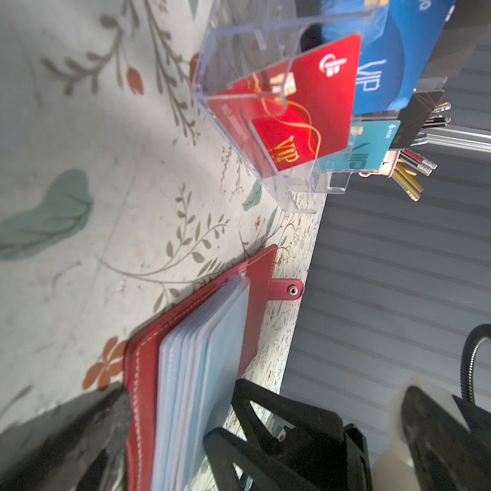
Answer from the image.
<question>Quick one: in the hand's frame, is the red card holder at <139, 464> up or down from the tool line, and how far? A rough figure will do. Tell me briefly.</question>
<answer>Just 3 centimeters down.</answer>
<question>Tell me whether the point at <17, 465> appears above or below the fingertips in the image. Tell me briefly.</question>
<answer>The point at <17, 465> appears below the fingertips in the image.</answer>
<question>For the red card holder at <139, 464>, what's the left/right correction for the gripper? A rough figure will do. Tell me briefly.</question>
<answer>About 5 centimeters to the left, I think.</answer>
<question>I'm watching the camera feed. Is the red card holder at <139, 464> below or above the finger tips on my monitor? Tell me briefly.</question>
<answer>In the shot, the red card holder at <139, 464> is below the finger tips.</answer>
